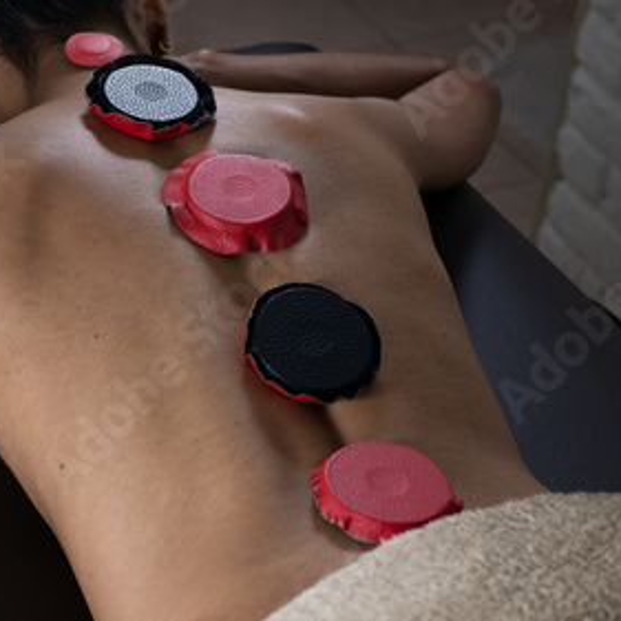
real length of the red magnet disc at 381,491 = 9.3 centimetres
